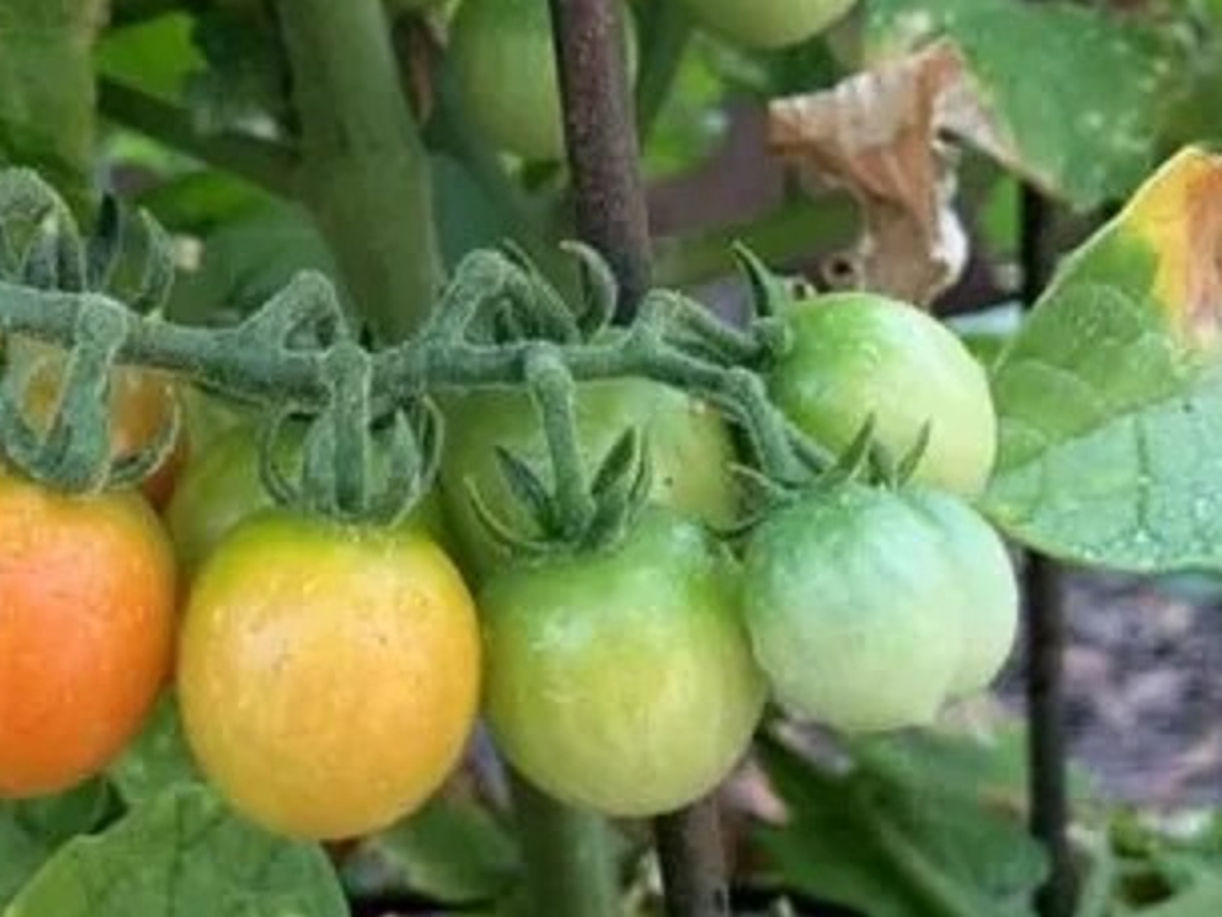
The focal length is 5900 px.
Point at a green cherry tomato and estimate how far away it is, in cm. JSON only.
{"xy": [621, 669], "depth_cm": 44.5}
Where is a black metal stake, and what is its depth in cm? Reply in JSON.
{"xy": [613, 197], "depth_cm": 47.5}
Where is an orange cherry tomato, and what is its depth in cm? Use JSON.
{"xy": [17, 631], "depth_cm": 44.4}
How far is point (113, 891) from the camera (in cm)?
49.9
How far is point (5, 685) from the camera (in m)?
0.446
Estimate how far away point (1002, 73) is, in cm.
59.8
